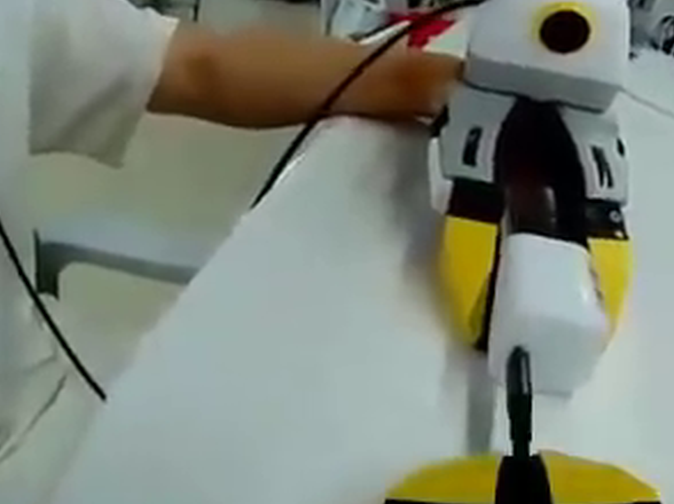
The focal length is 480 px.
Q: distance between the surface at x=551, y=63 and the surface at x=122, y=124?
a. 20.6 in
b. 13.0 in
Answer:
b
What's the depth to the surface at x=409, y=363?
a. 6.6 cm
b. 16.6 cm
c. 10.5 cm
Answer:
b
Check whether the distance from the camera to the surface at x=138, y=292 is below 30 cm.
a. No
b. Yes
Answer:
a
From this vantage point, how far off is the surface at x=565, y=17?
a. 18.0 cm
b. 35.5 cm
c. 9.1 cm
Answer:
a
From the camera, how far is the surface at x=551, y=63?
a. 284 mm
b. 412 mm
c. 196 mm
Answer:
c
